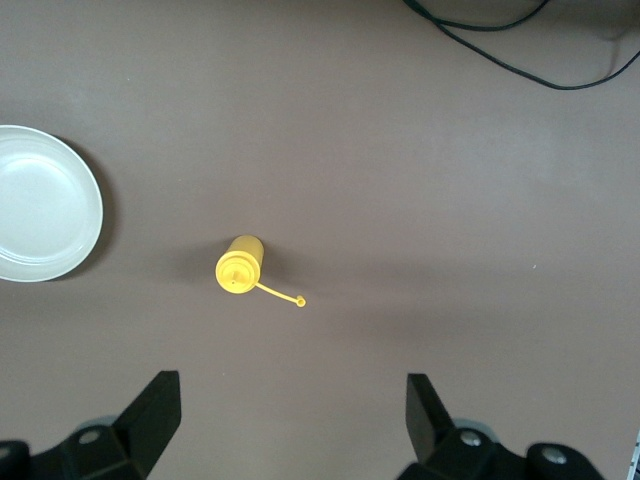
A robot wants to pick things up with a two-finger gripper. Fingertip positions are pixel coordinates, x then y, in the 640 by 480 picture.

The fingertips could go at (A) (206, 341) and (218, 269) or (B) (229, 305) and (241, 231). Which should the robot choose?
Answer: B

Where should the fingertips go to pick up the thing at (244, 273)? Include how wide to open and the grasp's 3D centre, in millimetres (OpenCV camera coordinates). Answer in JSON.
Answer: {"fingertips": [[212, 292], [268, 250]], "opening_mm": 78, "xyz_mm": [-91, 33, 431]}

